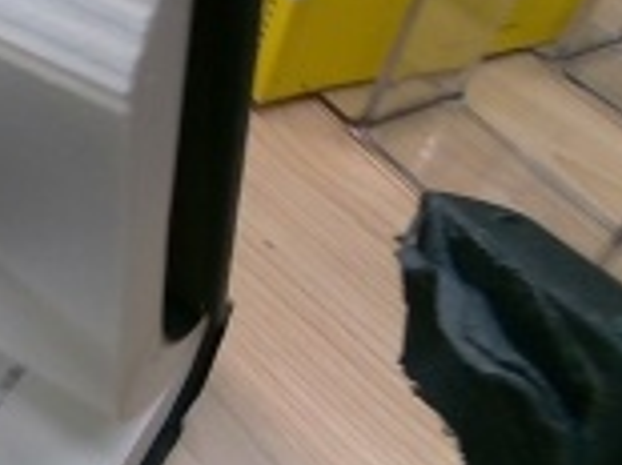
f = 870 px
* **depth to the surface at (x=607, y=302):** 0.083 meters.
* **lens-to-surface at (x=523, y=26) distance:** 0.332 meters.
* **the surface at (x=539, y=42) z distance from camera:** 0.349 meters.
* **range the surface at (x=607, y=302) to the surface at (x=523, y=26):** 0.266 meters.
* **the surface at (x=523, y=262) / the surface at (x=539, y=42) distance:** 0.277 meters.
* **the surface at (x=499, y=334) distance from viewpoint:** 0.090 meters.
